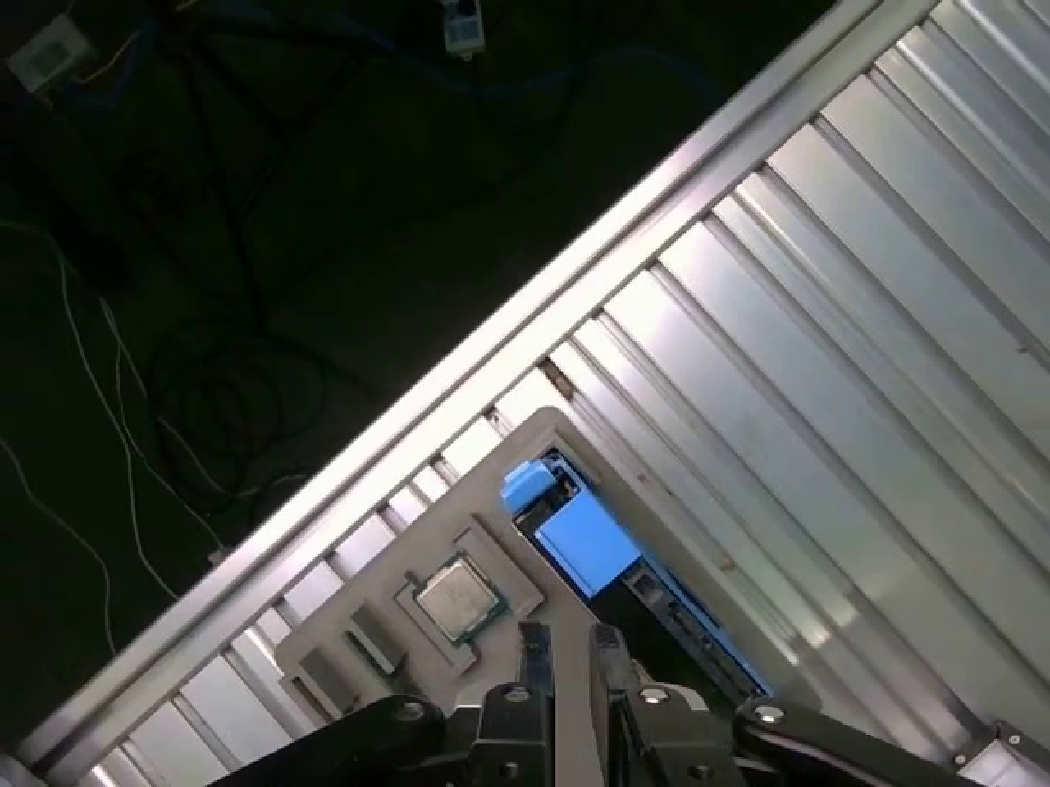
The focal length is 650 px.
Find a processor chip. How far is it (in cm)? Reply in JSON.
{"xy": [456, 599], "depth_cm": 33.4}
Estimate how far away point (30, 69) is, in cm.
120.4
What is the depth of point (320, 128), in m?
1.212
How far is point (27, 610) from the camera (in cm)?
124.6
